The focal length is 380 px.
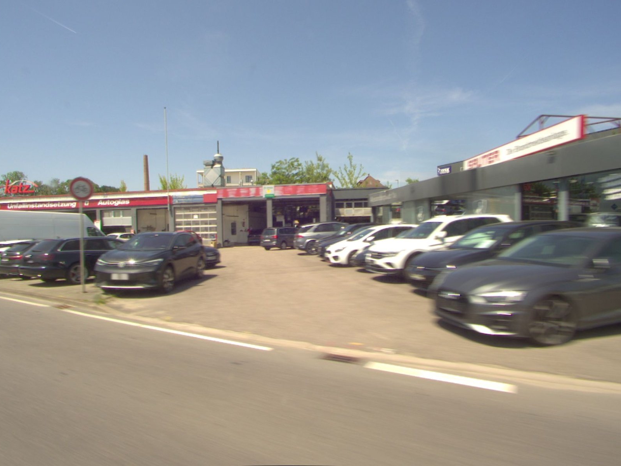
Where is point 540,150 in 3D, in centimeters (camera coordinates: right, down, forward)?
(809, -278, 1404)

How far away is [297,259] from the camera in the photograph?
19372 mm

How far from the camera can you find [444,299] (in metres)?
5.84

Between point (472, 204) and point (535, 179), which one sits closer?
point (535, 179)

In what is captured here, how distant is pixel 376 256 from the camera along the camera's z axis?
1079 centimetres

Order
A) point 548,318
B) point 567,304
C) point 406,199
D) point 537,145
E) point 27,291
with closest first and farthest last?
point 548,318, point 567,304, point 27,291, point 537,145, point 406,199

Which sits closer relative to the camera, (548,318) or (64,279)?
(548,318)

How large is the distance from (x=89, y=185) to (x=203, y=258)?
4.51 meters

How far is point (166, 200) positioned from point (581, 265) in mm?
33280

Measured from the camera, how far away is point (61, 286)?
35.3ft

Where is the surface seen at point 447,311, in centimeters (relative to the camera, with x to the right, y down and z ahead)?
(208, 115, 593)

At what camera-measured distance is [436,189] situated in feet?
54.7

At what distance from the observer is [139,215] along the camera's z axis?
134 ft

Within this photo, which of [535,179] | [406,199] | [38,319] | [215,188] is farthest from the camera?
[215,188]

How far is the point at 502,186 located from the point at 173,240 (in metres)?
10.7

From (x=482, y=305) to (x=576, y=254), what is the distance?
112 inches

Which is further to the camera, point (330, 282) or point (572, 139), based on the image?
point (572, 139)

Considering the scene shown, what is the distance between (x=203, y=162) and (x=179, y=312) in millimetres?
41627

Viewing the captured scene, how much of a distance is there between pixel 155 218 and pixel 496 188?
35767mm

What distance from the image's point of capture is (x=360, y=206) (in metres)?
36.5

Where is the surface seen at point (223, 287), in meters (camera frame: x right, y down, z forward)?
(-2.52, 1.50, 10.87)

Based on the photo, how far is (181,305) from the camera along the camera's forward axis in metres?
8.44

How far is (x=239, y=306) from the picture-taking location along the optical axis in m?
8.08
